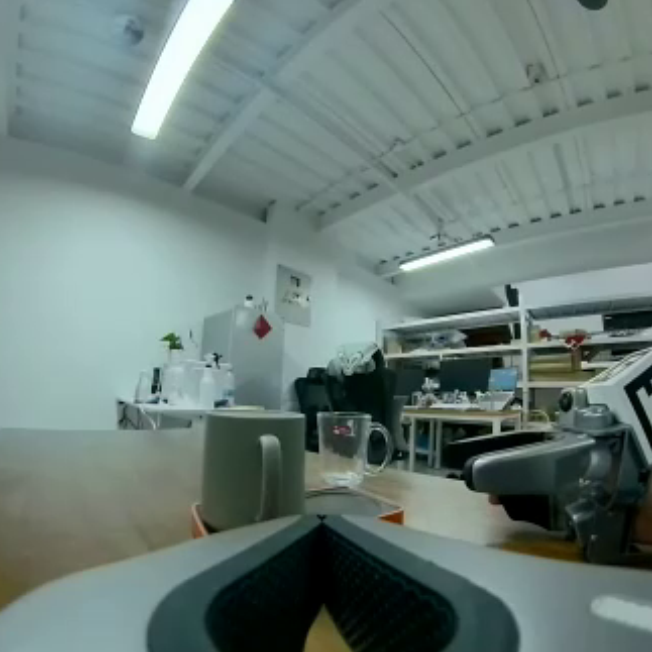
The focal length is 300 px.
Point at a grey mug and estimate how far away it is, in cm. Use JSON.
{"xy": [251, 469], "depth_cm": 20.1}
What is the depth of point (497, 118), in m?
1.746
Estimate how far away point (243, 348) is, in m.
2.293
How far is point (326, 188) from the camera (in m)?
2.981
